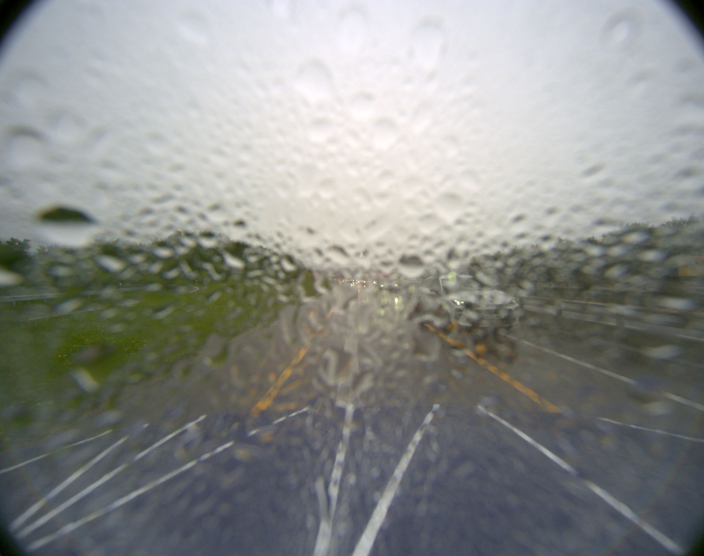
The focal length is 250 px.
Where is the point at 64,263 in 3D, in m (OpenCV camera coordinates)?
(-26.66, -1.33, 23.14)

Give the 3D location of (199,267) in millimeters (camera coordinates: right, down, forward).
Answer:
(-34587, -2262, 56565)

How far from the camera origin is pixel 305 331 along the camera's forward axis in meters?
8.13

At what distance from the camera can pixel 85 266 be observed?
1007 inches

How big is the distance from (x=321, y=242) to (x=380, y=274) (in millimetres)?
44128

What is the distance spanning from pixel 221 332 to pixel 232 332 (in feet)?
1.29

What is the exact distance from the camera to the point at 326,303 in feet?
55.2

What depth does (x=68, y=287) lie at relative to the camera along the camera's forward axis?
74.0ft

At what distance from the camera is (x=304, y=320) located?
34.3 ft

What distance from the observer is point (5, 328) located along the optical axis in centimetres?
812

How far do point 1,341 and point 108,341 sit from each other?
2.32 meters

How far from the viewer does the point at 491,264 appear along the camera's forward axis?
65.1m

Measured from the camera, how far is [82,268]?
2466 centimetres

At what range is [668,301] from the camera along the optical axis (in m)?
9.96

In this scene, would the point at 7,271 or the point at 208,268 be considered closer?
the point at 7,271

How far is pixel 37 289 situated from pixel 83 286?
494 cm

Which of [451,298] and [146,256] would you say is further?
[146,256]

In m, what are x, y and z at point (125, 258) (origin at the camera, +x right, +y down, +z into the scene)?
(-61.32, -5.30, 67.59)

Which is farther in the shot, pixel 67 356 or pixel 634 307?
pixel 634 307

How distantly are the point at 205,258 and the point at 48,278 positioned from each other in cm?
3853

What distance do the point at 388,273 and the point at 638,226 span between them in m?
50.1

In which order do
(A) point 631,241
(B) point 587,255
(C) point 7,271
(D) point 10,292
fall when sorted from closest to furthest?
(D) point 10,292
(C) point 7,271
(A) point 631,241
(B) point 587,255

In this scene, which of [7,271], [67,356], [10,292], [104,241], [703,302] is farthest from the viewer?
[104,241]
